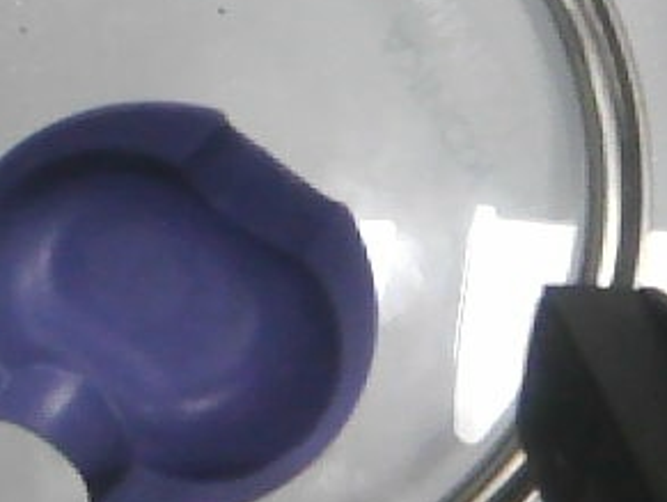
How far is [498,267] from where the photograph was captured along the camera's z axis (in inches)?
8.90

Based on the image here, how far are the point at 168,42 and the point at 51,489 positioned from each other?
3.66 inches

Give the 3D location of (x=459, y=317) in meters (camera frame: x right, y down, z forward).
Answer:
(0.024, 0.012, 0.228)

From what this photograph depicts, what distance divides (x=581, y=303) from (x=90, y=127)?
0.072 meters

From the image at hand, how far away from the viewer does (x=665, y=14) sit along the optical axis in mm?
217

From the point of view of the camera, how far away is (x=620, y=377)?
9.7 cm

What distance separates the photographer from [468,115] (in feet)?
0.709

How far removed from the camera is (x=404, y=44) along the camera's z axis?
0.689ft

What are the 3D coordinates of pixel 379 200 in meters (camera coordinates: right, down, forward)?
(0.009, -0.010, 0.219)

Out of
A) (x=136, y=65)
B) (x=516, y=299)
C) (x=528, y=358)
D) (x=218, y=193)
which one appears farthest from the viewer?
(x=516, y=299)

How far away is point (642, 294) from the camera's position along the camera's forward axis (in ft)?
0.354

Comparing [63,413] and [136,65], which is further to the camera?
[136,65]

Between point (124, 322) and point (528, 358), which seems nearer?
point (528, 358)

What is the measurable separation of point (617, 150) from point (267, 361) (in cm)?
8.4

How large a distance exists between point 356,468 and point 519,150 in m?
0.071

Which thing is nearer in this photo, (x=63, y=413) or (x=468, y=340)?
(x=63, y=413)

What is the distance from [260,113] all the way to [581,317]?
0.382 ft

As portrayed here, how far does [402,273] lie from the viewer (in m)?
0.224

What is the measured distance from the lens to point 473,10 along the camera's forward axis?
0.209 meters

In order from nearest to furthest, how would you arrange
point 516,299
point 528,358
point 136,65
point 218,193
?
point 528,358, point 218,193, point 136,65, point 516,299

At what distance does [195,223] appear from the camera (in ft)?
0.531

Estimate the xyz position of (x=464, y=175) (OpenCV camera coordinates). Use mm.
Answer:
(25, -15, 220)
